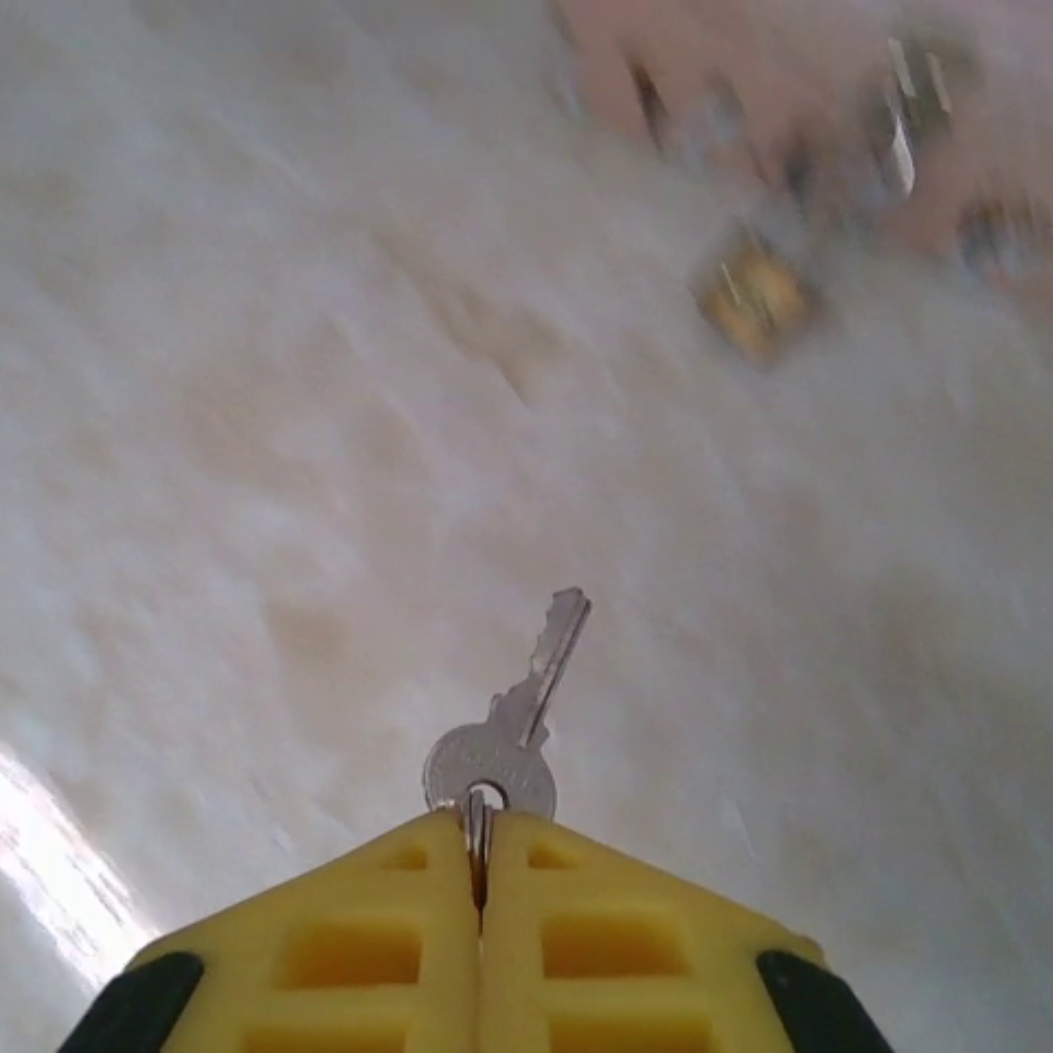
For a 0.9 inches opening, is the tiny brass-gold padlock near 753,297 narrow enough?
No
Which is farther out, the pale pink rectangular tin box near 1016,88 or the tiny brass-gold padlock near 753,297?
The tiny brass-gold padlock
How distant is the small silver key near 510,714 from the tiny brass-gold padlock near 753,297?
Approximately 7.9 inches
